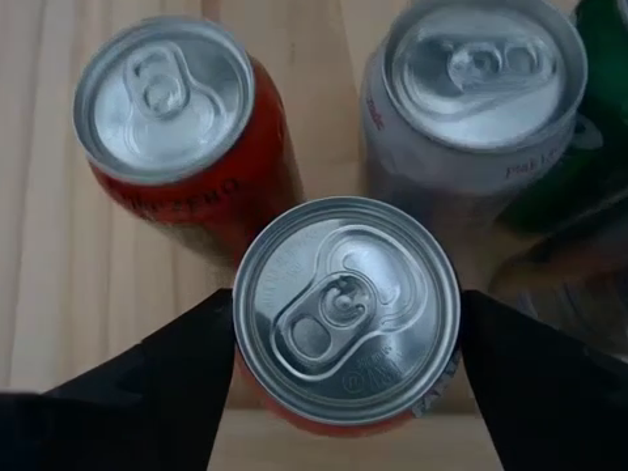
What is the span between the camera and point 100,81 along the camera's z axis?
127 millimetres

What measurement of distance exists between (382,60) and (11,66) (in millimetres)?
286

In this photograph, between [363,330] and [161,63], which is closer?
[363,330]

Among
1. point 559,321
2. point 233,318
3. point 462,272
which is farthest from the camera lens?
point 462,272

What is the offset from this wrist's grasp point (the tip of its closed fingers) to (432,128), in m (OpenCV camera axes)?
(0.023, -0.049, 0.007)

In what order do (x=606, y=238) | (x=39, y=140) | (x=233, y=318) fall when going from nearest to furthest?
1. (x=233, y=318)
2. (x=606, y=238)
3. (x=39, y=140)

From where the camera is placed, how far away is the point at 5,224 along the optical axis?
0.252 m

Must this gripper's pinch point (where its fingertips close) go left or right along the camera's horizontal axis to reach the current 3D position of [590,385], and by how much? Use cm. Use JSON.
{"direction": "right", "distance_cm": 3.1}

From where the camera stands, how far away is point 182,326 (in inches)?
3.22

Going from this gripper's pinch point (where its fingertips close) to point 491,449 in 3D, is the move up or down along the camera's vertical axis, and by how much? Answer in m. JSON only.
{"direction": "down", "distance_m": 0.062}

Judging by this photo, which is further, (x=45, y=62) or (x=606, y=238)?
(x=45, y=62)

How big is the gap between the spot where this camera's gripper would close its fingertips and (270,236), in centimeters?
2.9

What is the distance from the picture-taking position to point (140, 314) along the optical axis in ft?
0.754

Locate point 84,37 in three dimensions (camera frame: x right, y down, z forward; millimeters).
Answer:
(-157, -135, 287)

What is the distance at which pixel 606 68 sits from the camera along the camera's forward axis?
0.122 m

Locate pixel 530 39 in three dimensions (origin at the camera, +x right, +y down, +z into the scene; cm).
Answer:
(6.2, -5.6, 12.0)

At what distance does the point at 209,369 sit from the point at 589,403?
0.209 feet

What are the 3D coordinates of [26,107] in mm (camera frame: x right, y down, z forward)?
(-189, -84, 275)

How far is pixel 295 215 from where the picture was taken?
0.112m

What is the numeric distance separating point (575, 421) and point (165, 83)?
0.419ft

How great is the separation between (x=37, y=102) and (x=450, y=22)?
27.0 cm

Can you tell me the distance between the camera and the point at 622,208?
128 millimetres

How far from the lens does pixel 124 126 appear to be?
0.402 feet

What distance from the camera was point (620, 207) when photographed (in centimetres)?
12.9

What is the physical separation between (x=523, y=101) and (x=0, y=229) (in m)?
0.283

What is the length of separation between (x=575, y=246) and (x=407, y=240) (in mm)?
77
